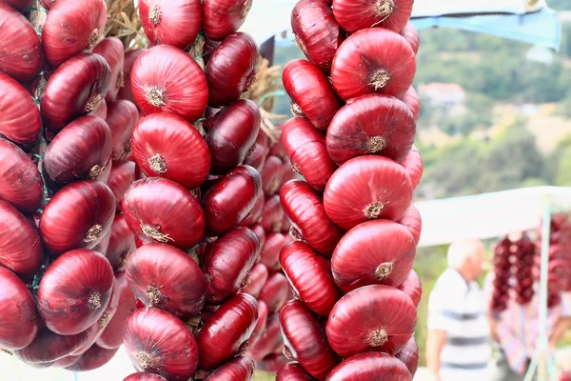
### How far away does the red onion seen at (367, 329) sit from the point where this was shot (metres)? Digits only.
0.773

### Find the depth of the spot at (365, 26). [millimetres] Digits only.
792

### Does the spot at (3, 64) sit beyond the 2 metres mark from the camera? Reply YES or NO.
NO

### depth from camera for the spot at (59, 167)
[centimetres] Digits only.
86.5

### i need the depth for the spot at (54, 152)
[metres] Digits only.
0.864

